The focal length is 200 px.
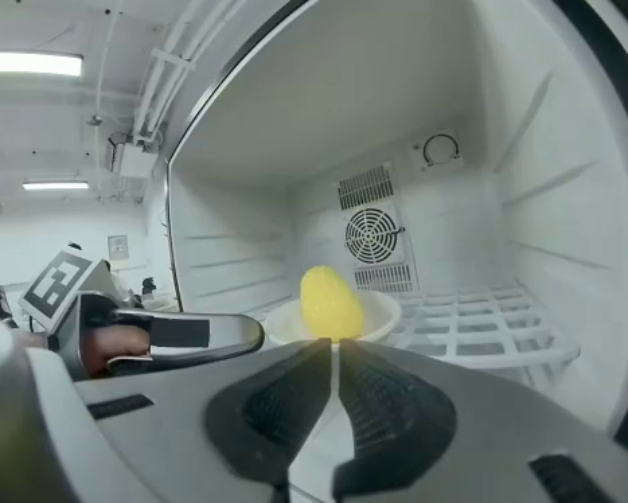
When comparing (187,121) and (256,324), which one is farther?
(187,121)

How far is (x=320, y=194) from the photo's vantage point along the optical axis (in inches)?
13.38

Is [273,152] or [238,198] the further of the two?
[238,198]

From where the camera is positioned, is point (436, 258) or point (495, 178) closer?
point (495, 178)

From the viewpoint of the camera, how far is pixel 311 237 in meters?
0.363

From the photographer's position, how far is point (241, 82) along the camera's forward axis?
0.140 metres

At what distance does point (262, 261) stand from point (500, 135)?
1.166ft

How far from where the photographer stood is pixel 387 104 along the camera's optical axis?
0.180 metres

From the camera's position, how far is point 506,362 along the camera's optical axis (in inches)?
2.79

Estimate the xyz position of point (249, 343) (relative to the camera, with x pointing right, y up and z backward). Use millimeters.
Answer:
(-44, -62, -131)

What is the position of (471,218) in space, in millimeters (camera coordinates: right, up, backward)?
(190, 38, -203)

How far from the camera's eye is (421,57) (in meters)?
0.113

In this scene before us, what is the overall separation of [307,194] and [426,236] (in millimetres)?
215

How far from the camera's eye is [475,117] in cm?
15.7

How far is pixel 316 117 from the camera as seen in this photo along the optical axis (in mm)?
201

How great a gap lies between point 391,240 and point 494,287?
0.142 metres

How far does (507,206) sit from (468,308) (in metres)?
0.111
